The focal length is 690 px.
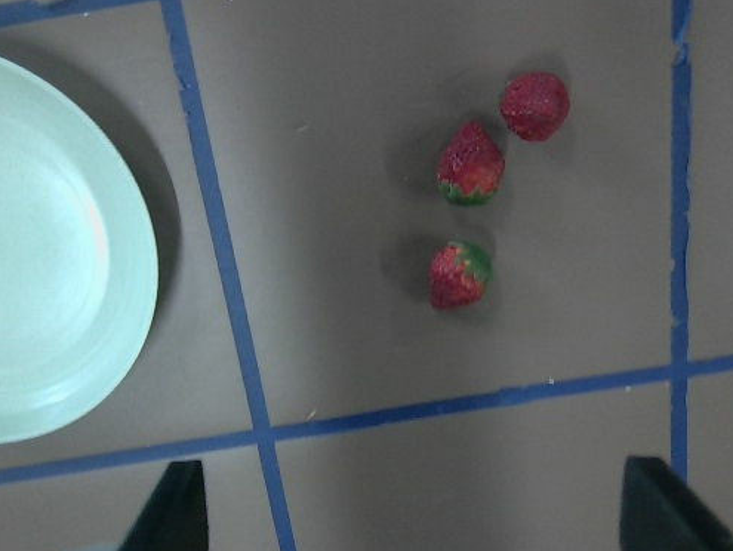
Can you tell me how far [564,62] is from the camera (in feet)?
1.107

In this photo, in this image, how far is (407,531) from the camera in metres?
0.413

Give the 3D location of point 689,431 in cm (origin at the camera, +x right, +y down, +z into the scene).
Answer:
(18.7, 9.0, 39.8)

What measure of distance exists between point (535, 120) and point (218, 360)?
8.06 inches

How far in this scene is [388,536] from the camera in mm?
414

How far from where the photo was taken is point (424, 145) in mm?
347

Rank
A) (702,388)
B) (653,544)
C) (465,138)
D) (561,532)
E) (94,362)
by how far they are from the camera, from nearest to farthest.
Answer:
(653,544) → (465,138) → (94,362) → (702,388) → (561,532)

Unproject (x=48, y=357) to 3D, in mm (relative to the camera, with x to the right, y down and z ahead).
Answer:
(-168, 43, 363)

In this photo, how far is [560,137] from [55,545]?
371 mm

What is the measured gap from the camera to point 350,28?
0.331 metres

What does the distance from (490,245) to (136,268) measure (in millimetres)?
180

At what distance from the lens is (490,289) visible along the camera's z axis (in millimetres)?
370

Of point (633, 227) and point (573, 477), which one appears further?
point (573, 477)

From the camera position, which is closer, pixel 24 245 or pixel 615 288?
pixel 24 245

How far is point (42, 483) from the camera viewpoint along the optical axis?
39.6 centimetres

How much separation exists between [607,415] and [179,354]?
243mm

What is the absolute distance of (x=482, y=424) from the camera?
0.393 meters

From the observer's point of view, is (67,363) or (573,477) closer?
(67,363)

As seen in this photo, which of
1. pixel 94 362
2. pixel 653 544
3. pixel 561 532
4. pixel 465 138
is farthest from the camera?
pixel 561 532

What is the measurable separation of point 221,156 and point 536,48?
0.161 metres

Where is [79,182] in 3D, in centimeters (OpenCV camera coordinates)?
(-13.9, -4.5, 33.7)

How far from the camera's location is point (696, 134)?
0.349 m

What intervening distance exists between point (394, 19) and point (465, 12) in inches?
1.32
